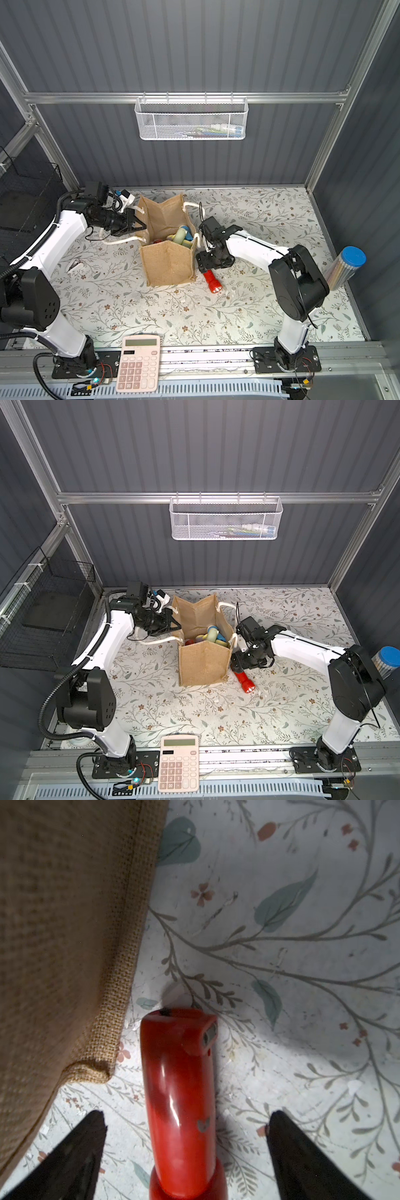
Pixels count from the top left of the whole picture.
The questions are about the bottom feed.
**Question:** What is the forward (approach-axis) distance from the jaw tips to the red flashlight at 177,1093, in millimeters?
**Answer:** 9 mm

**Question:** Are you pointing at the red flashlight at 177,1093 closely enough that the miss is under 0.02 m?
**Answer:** Yes

